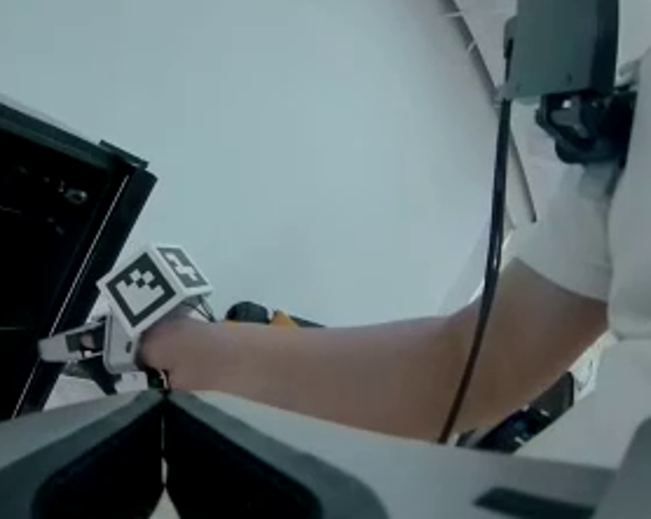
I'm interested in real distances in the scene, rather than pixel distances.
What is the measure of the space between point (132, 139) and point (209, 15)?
0.533 meters

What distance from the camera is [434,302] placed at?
3401mm

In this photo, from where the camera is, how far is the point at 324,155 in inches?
67.71

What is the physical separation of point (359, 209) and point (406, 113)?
61.0cm

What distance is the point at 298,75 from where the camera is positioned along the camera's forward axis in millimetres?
1422

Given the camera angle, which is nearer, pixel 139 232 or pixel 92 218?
pixel 92 218

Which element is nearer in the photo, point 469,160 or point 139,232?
point 139,232

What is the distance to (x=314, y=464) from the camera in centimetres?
7.6

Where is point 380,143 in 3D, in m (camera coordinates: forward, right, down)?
(1.984, 0.321, -0.619)

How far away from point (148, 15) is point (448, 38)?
187.5 centimetres

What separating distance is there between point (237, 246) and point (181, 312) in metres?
1.323

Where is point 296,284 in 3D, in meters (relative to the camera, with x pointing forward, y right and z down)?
(1.992, -0.155, 0.135)

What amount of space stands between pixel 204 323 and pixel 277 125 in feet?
4.294

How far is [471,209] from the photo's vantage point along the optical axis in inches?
124.60

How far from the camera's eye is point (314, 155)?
5.500 ft

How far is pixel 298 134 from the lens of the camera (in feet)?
5.098

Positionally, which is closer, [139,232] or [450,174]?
[139,232]

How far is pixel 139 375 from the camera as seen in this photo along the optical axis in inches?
11.78

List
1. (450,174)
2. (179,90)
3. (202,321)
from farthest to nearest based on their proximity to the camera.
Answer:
1. (450,174)
2. (179,90)
3. (202,321)

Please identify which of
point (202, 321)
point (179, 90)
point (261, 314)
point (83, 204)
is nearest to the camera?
point (202, 321)

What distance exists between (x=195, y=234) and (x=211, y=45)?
29.88 inches

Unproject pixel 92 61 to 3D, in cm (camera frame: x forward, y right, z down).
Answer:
(81.3, -66.4, -62.2)

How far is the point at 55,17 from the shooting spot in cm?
67.1
